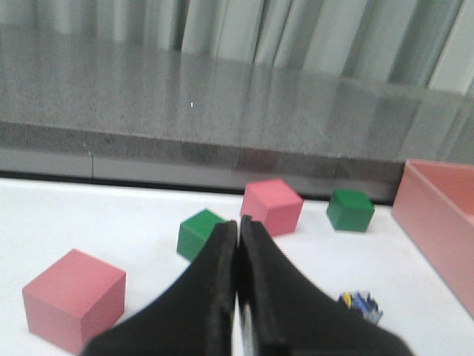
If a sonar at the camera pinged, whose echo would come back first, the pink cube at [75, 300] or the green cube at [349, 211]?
the pink cube
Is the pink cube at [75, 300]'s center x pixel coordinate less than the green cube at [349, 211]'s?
yes
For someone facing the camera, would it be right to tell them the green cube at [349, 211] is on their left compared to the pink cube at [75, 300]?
yes
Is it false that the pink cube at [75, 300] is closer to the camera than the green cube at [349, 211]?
no
